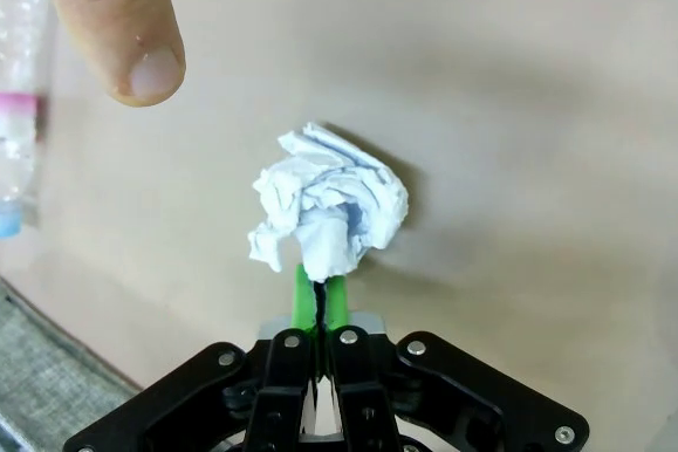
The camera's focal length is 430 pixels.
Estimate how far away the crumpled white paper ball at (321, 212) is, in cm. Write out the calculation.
Real span: about 5.0 cm
Opposite edges: (259, 177), (385, 248)
Span in pixels = sqrt((385 - 259)^2 + (248 - 177)^2) = 145 px
Distance = focal length * real span / span in pixels = 430 * 5.0 / 145 = 14.8 cm
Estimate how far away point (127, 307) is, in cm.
22.1
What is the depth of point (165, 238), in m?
0.203
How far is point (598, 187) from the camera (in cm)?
12.7
